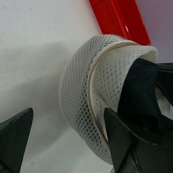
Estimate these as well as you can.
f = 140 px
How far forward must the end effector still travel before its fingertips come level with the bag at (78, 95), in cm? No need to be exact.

2

